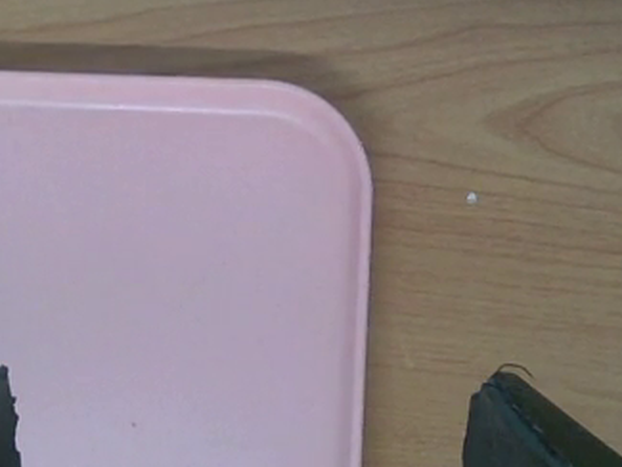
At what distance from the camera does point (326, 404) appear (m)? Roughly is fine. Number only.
0.23
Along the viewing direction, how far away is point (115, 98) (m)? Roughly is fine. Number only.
0.24
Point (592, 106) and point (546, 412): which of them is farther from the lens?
point (592, 106)
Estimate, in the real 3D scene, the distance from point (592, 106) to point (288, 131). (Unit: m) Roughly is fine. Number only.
0.10
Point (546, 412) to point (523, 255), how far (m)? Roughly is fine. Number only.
0.16
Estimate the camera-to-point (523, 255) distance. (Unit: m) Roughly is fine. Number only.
0.24
